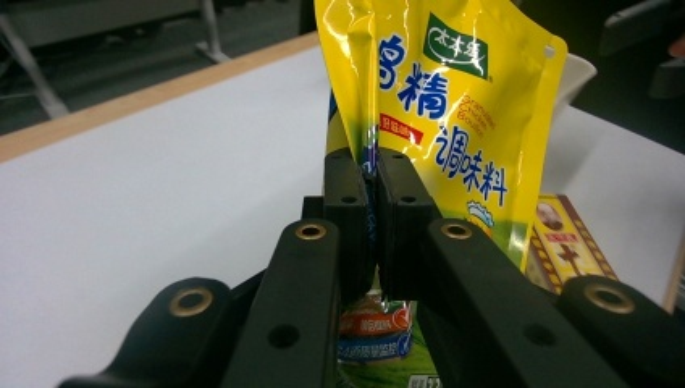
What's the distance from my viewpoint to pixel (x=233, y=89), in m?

0.447 m.

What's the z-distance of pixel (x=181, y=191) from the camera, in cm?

32.2 cm.

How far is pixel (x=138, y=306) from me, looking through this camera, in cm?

24.5 cm.

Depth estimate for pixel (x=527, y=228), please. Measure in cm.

15.6 cm.

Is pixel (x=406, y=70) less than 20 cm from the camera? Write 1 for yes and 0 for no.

1

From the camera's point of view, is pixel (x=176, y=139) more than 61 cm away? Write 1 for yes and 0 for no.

0

